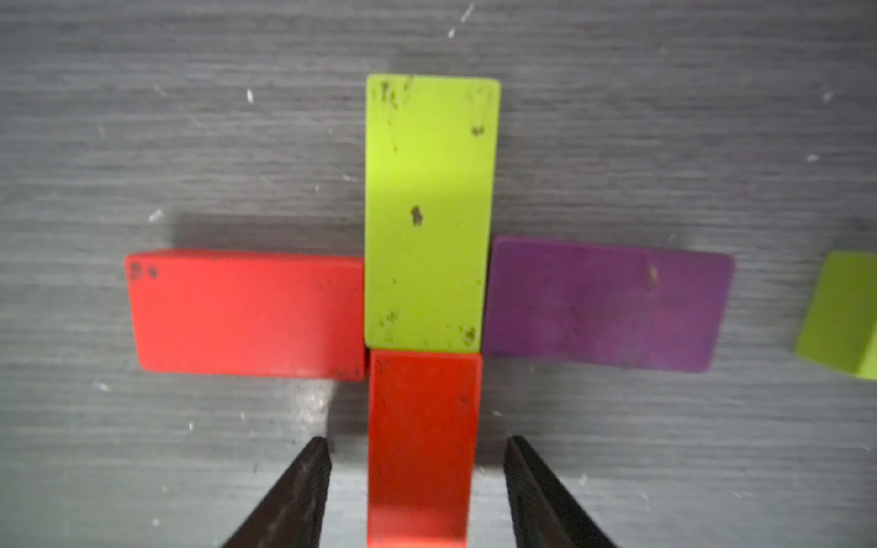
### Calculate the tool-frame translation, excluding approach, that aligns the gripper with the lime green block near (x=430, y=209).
It's 0.1 centimetres right and 7.0 centimetres up in the gripper's frame.

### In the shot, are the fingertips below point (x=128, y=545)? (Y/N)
N.

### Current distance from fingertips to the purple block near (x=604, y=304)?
I'd put it at 6.6 centimetres.

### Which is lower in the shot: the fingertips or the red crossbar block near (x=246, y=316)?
In the shot, the fingertips appear lower than the red crossbar block near (x=246, y=316).

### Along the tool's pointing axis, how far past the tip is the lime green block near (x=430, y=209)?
Around 0.5 centimetres forward.

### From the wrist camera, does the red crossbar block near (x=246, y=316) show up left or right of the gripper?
For the red crossbar block near (x=246, y=316), it's left.

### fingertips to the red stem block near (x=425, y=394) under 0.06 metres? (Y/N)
Y.

